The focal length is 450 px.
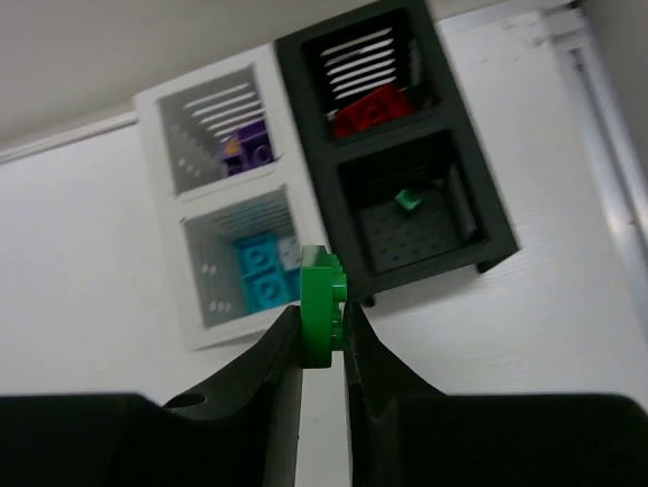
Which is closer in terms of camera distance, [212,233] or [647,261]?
[212,233]

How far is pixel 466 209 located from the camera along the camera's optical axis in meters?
0.284

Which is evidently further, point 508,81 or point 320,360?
point 508,81

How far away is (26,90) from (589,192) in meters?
0.534

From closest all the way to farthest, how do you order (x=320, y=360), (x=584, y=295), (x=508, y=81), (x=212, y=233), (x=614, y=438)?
(x=614, y=438), (x=320, y=360), (x=212, y=233), (x=584, y=295), (x=508, y=81)

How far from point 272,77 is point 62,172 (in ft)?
0.998

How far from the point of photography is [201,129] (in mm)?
362

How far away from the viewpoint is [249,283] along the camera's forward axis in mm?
359

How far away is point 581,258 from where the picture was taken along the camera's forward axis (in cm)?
36.7

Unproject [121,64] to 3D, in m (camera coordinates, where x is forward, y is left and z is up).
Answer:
(0.434, 0.194, 0.171)

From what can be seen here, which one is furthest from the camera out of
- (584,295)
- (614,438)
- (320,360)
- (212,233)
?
(584,295)

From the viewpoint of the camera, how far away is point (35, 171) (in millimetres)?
489

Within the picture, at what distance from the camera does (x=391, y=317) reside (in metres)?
0.389

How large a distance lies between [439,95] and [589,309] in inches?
8.86

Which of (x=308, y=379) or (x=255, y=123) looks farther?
(x=308, y=379)

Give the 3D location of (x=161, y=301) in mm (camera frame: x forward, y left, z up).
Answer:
(434, 157, -57)

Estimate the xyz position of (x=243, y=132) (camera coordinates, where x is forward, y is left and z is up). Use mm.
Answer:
(350, 63, 86)

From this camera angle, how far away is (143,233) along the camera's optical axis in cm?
45.0

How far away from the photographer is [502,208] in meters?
0.260

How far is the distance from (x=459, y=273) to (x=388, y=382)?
0.322 metres

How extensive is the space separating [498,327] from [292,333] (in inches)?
12.00

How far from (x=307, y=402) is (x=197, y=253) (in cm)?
17.3

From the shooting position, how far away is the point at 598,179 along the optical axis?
0.392m
